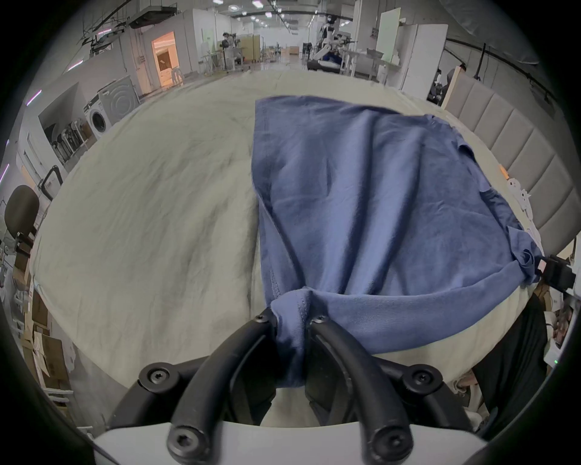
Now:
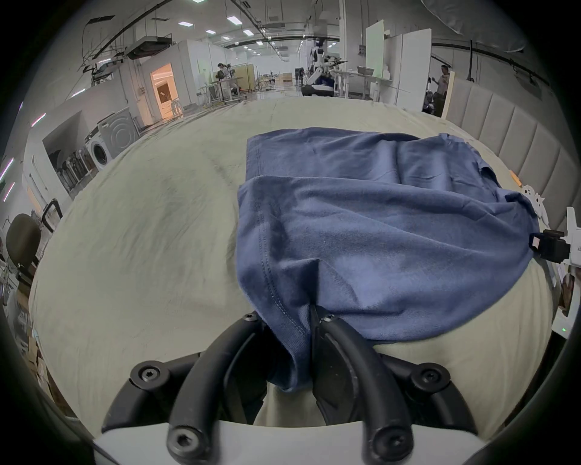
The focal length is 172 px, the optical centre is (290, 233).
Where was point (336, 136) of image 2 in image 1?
[329, 103]
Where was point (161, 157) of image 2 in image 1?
[176, 113]
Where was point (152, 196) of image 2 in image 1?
[174, 137]
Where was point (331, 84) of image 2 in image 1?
[338, 62]
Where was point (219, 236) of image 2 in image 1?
[236, 155]
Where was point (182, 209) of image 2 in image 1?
[205, 142]
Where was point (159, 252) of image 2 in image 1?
[186, 167]
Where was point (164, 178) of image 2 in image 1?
[184, 125]
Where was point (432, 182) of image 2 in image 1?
[402, 141]
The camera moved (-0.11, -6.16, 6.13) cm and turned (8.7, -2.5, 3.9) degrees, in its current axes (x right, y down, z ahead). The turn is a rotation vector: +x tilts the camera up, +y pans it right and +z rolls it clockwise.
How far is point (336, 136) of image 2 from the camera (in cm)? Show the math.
Match in image 1: (329, 103)
Lens distortion: too large to triangulate
Depth by eye ≈ 24.4 cm
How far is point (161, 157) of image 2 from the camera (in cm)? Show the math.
Match in image 1: (176, 113)
Lens distortion: too large to triangulate
Depth by eye ≈ 28.4 cm
